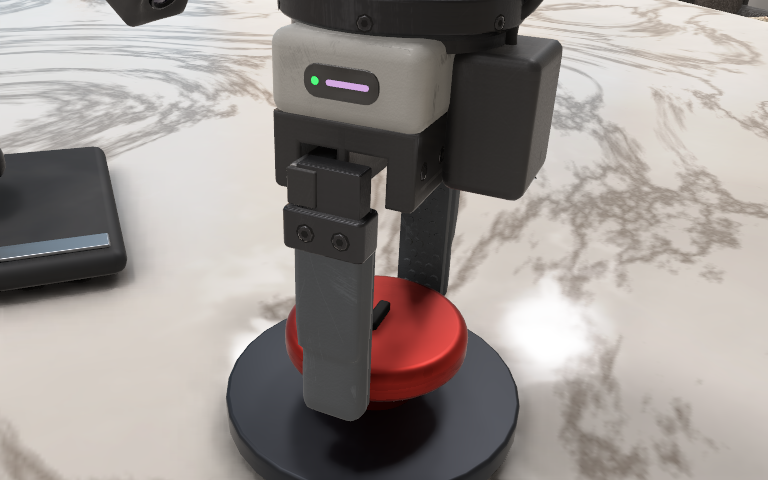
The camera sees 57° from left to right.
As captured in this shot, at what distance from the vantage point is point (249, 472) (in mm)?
218

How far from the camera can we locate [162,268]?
1.058 ft

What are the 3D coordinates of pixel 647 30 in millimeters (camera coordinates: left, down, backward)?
(-339, -269, -901)

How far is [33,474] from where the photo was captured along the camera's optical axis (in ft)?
0.699

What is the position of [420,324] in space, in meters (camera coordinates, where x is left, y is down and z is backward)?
(-0.012, 0.027, -0.227)

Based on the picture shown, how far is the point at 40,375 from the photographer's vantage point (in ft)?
0.830

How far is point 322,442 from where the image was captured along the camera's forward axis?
0.704 ft

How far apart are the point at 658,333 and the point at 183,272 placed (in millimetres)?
211

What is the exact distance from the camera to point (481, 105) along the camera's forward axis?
0.169 metres

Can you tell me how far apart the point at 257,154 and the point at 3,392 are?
24.1 centimetres

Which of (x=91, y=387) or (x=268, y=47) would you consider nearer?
(x=91, y=387)

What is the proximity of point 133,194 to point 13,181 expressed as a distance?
5.9 centimetres

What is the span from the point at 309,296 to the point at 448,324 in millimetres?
64

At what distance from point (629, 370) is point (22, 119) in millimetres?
430

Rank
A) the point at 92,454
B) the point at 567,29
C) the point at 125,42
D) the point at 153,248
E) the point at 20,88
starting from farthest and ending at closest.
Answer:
1. the point at 567,29
2. the point at 125,42
3. the point at 20,88
4. the point at 153,248
5. the point at 92,454

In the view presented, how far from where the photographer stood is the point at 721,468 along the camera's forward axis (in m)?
0.230

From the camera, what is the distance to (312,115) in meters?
0.168

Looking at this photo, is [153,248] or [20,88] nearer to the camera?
[153,248]

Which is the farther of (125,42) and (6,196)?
(125,42)

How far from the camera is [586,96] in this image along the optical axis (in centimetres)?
61.4

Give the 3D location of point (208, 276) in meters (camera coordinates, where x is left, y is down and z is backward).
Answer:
(0.080, 0.017, -0.319)

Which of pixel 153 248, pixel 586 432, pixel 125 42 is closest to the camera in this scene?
pixel 586 432

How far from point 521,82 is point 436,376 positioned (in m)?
0.093
